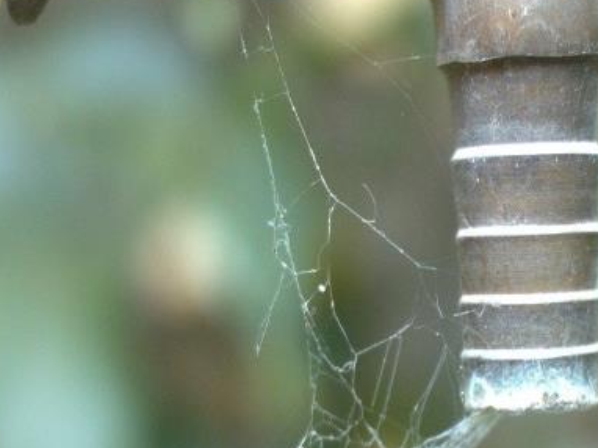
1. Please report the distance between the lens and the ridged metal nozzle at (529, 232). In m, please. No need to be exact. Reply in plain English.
The estimated depth of the ridged metal nozzle at (529, 232) from the camera is 0.26m.
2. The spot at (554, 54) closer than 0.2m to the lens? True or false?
False.
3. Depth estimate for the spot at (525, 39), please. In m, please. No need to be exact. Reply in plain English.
From where the picture was taken, the spot at (525, 39) is about 0.26m away.
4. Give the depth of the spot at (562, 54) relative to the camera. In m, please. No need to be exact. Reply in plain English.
The spot at (562, 54) sits 0.26m from the camera.
